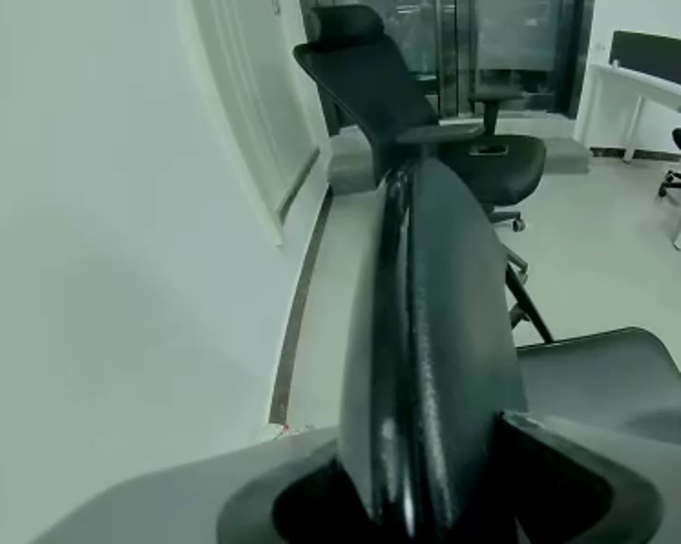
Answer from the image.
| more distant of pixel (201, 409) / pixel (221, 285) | Pixel (221, 285) |
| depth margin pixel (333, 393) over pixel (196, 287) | 25.5 cm |
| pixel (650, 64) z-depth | 66.8 cm |
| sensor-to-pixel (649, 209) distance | 100.2 cm |
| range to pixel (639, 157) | 139.9 cm |
